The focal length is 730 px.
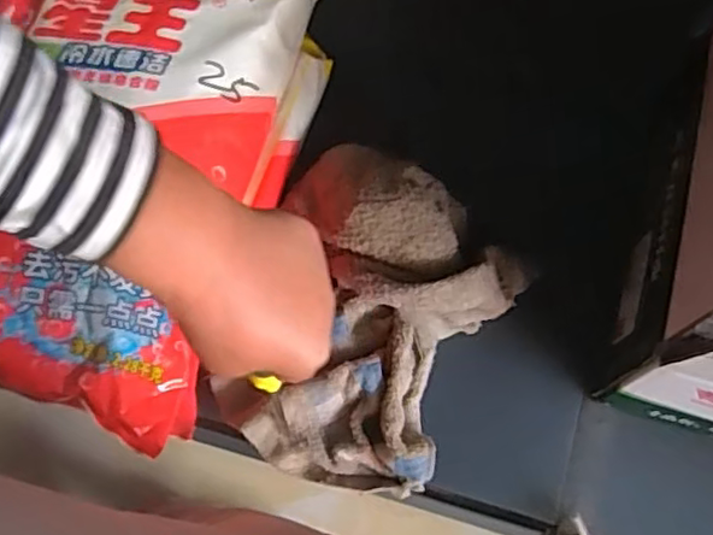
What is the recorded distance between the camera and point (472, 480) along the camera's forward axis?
1.764 ft

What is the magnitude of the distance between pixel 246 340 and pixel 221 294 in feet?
0.089

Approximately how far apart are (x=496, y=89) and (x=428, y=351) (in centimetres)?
22.1

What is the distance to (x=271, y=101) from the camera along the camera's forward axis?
562 mm

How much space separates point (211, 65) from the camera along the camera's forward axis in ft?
1.735

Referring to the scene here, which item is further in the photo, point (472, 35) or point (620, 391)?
point (472, 35)

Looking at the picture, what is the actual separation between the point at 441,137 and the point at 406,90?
49 mm

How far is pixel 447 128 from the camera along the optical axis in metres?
0.640

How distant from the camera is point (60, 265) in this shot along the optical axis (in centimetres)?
48.5

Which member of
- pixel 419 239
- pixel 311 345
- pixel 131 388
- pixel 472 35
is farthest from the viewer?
pixel 472 35

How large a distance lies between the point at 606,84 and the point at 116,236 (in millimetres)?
424

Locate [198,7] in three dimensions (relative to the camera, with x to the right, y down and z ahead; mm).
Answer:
(-116, -184, 546)

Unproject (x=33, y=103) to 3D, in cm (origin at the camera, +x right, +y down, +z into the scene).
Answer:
(-11.5, -5.7, 26.1)

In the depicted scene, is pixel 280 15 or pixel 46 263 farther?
pixel 280 15

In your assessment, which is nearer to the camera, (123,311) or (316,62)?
(123,311)

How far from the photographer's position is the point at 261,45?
549mm

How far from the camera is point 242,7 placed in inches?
21.68

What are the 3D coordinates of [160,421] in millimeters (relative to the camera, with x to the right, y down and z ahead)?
(-133, 104, 479)

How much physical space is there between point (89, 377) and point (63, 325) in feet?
0.133

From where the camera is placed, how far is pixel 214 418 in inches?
21.12

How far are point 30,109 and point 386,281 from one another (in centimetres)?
30.3

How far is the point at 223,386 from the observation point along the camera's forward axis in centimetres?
53.3

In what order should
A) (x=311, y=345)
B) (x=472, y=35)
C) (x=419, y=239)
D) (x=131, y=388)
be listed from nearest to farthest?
(x=311, y=345) < (x=131, y=388) < (x=419, y=239) < (x=472, y=35)
